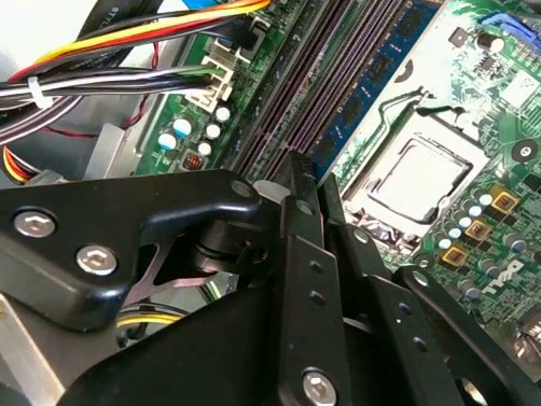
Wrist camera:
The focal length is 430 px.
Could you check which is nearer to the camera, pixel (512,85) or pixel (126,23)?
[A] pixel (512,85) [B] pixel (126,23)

[B] pixel (126,23)

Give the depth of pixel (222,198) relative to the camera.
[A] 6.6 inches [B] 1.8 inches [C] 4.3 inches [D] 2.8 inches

[C] 4.3 inches

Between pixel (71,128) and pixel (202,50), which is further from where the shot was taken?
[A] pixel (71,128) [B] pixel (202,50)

[A] pixel (71,128)

